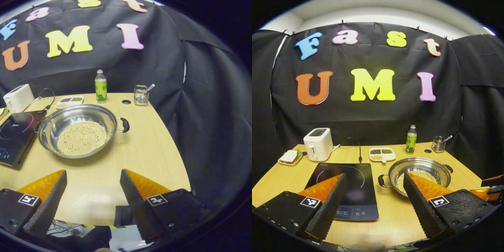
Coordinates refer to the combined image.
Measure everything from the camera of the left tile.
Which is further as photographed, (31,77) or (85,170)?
(31,77)

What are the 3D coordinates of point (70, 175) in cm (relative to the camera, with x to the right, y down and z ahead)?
(-14.9, 16.5, 26.6)

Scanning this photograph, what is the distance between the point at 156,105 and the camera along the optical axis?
3.290ft

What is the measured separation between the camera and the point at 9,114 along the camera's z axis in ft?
1.493

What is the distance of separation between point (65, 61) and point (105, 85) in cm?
42.9

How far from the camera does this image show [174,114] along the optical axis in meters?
1.083

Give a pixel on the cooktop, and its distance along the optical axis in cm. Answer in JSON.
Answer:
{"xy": [13, 136], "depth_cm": 27.5}

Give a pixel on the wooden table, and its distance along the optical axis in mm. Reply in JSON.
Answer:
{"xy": [148, 154], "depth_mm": 363}

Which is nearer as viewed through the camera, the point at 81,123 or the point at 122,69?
the point at 81,123

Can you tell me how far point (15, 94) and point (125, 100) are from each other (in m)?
0.703

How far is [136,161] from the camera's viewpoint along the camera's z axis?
0.339 m

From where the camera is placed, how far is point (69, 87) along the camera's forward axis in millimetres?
754

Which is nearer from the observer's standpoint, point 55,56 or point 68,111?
point 68,111

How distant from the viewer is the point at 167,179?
0.947 ft

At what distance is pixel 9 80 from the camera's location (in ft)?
1.617

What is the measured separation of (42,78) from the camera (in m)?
0.630

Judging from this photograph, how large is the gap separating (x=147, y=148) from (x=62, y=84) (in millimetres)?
796

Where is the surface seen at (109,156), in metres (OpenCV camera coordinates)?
(-0.050, 0.110, 0.342)

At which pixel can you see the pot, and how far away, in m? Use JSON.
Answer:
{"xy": [78, 129], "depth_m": 0.410}

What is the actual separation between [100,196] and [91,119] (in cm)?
33.3
